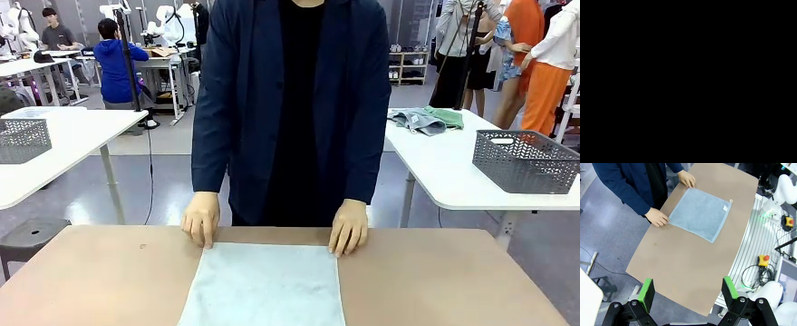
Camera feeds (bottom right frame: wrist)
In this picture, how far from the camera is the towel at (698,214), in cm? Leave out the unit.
81.3
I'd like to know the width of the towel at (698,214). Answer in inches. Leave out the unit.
13.9
